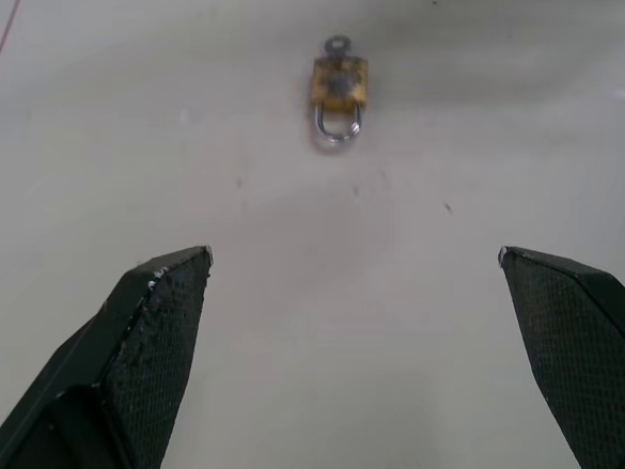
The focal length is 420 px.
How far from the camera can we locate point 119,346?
0.062 meters

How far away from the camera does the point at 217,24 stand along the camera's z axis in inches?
7.28

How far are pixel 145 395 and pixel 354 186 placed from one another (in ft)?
0.346

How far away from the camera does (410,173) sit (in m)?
0.154

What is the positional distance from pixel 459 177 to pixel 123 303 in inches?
4.81

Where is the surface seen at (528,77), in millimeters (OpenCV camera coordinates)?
(85, -62, 163)

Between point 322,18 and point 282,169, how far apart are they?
0.075 metres

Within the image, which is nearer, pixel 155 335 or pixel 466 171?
pixel 155 335

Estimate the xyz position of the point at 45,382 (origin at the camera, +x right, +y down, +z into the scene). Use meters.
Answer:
(-0.037, 0.020, 0.058)

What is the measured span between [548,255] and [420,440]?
50 mm

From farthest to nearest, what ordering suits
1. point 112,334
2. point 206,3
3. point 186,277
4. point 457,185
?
point 206,3 → point 457,185 → point 186,277 → point 112,334

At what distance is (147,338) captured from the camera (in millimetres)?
68

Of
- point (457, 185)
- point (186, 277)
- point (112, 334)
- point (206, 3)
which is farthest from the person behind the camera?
point (206, 3)

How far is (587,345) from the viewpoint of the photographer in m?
0.070

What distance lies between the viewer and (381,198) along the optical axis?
0.151 meters

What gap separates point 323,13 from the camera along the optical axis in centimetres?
18.3

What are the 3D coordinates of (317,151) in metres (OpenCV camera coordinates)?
(0.002, -0.031, 0.160)

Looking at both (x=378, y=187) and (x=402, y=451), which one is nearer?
(x=402, y=451)

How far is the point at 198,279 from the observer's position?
9.4cm

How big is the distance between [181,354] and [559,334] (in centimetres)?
7.1

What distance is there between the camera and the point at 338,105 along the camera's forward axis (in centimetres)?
16.5

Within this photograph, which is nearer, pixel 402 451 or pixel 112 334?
pixel 112 334
